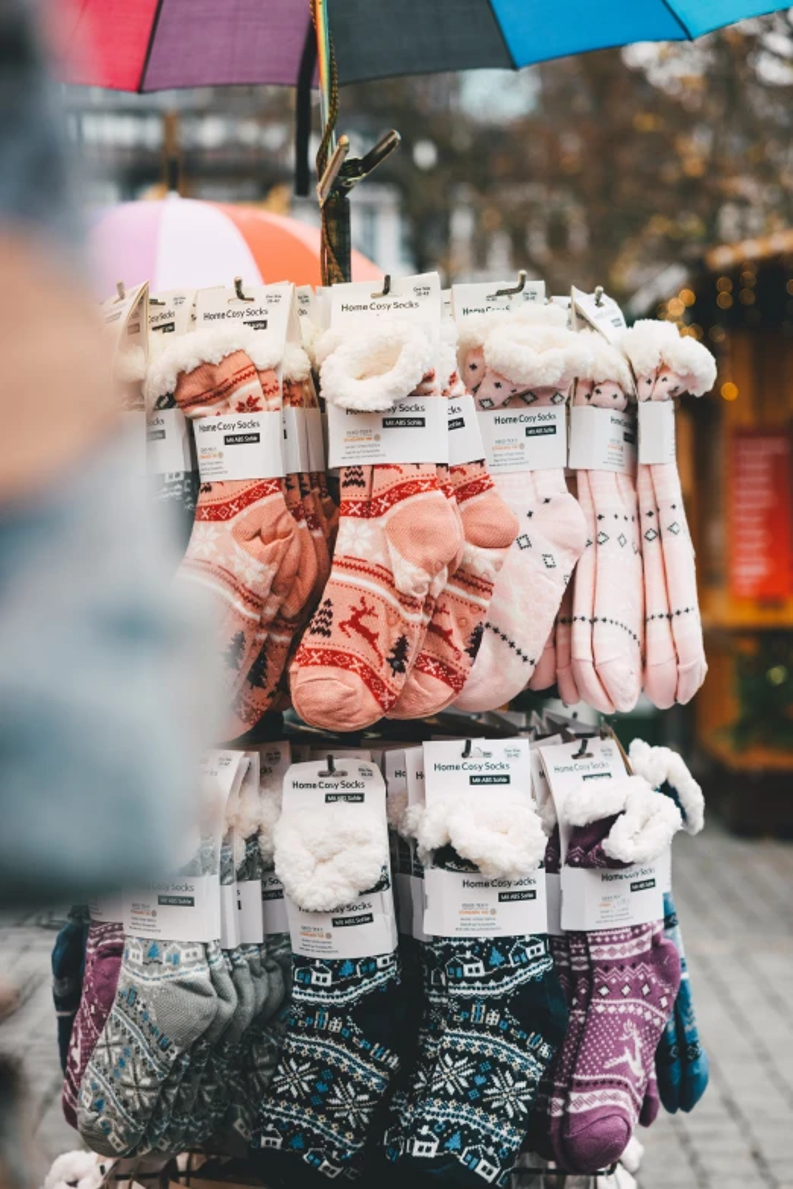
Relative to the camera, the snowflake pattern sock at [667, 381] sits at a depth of five feet.
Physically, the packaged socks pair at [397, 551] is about one foot in length.
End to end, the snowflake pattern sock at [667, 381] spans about one foot.
